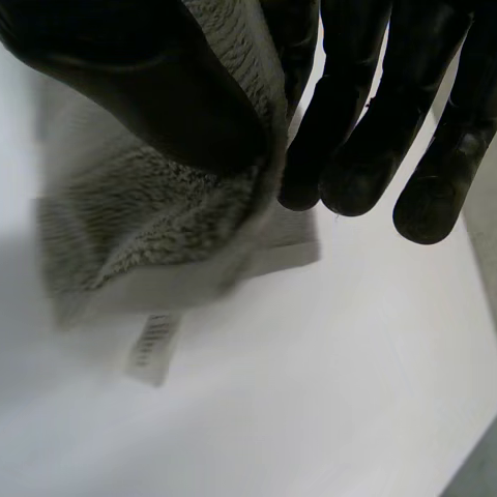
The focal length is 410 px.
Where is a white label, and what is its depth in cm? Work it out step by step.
Position in the image: (152, 348)
Edge pixels: (136, 341), (173, 351)
Size in the image = sqrt((173 - 136)**2 + (351 - 341)**2) = 38 px
Physical size ~ 2.5 cm
Distance = focal length * physical size / size in the image = 410 * 2.5 / 38 = 27.0 cm
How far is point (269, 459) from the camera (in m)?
0.311
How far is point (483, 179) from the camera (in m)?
0.603
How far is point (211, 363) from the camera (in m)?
0.289
